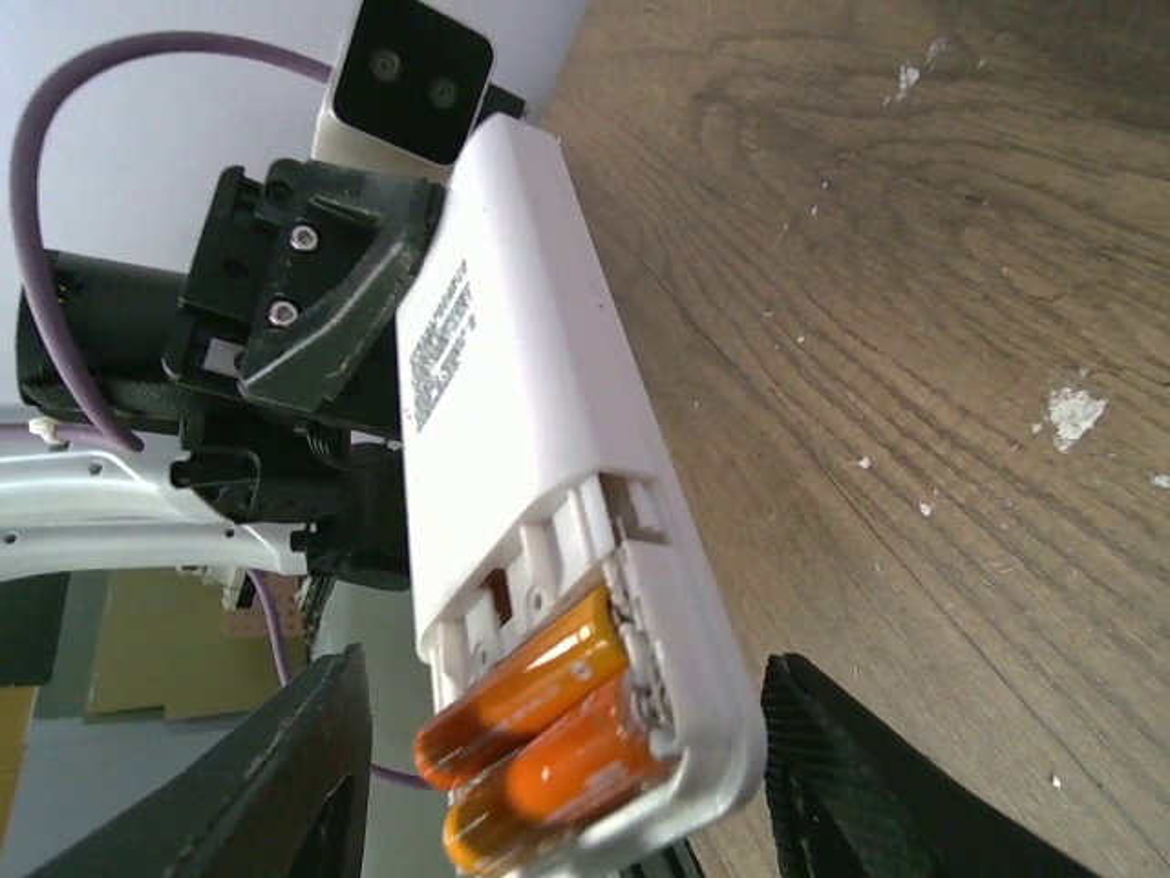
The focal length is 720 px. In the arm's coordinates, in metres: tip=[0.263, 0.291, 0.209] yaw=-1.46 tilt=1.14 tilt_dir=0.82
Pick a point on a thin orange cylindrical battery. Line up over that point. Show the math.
Thin orange cylindrical battery: at (574, 653)
Spot straight below the gripper: (593, 696)
Offset right in the picture ≈ 0.016 m (measured in the arm's xy plane; from this camera angle, the point appears left of the landing spot)
Offset up in the picture ≈ 0.005 m
Picture right, in the arm's axes = (cos(yaw), sin(yaw)) = (cos(-1.46), sin(-1.46)) = (0.111, -0.994)
Picture up, in the arm's axes = (-sin(yaw), cos(yaw)) = (0.994, 0.111)
Move = offset right · picture right + offset up · picture up = 0.016 · (0.111, -0.994) + 0.005 · (0.994, 0.111) = (0.007, -0.015) m
Goal = tip + move = (0.263, 0.291) + (0.007, -0.015) = (0.270, 0.276) m
Distance to move = √(0.007² + (-0.015)²) = 0.017 m
Lined up before the move (within 0.02 m)? 0.017 < 0.02, so yes
